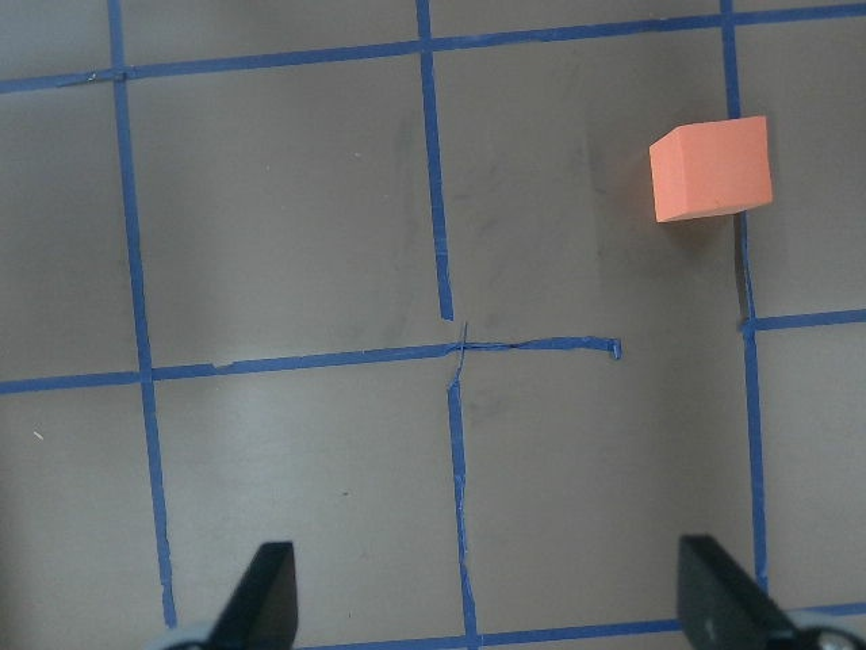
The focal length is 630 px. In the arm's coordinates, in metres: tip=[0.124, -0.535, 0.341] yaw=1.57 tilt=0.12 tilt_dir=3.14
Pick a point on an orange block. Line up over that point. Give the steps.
Orange block: pixel (711, 168)
Spot straight below the gripper: (455, 408)
Error right in the image ~ 0.178 m
Error up in the image ~ 0.169 m
Image right, in the arm's axes = (cos(yaw), sin(yaw)) = (cos(1.57), sin(1.57)) = (0.001, 1.000)
Image up, in the arm's axes = (-sin(yaw), cos(yaw)) = (-1.000, 0.001)
Move = error right * image right + error up * image up = 0.178 * (0.001, 1.000) + 0.169 * (-1.000, 0.001) = (-0.169, 0.178) m
Target = tip + move = (0.124, -0.535) + (-0.169, 0.178) = (-0.045, -0.357) m
Distance to move = sqrt((-0.169)**2 + 0.178**2) = 0.245 m
Lined up to begin with (within 0.02 m)? 0.245 >= 0.02, so no
